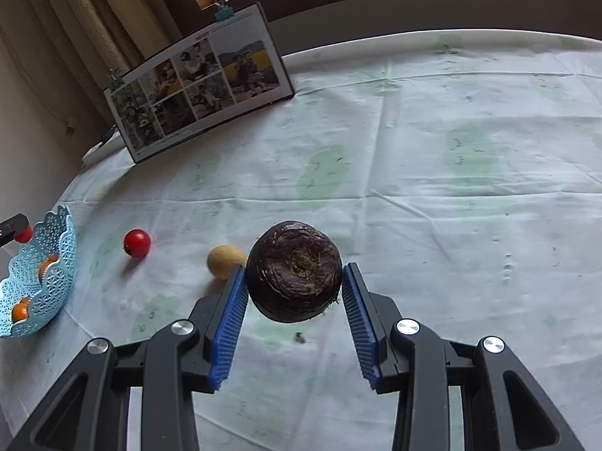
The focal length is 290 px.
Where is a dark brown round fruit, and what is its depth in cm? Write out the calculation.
Position in the image: (293, 274)
Endpoints: (254, 304), (330, 241)
Apparent size = sqrt((330 - 254)**2 + (304 - 241)**2) = 99 px
True size ~ 4.1 cm
Depth = focal length * true size / apparent size = 290 * 4.1 / 99 = 12.0 cm
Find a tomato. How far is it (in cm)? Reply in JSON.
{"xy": [137, 242], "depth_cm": 25.0}
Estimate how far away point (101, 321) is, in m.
0.215
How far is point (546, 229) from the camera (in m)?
0.130
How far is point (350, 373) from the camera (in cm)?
12.8
